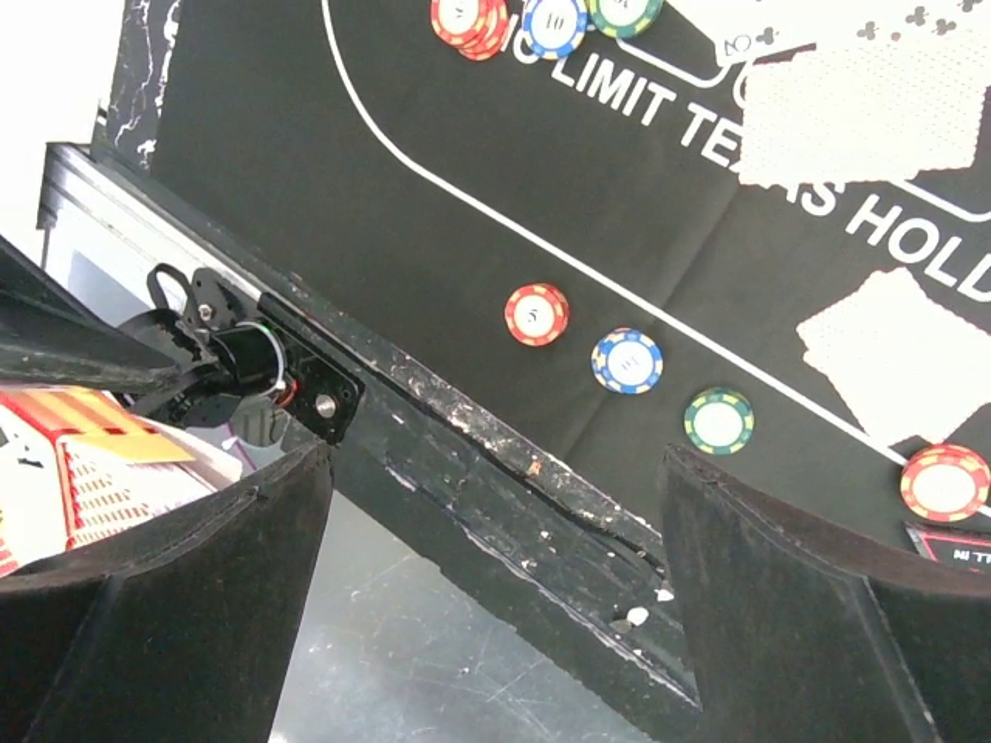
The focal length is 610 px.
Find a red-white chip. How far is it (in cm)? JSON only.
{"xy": [538, 313], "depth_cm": 40.2}
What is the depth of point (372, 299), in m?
0.48
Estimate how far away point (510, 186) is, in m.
0.41
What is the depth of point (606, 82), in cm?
36.7
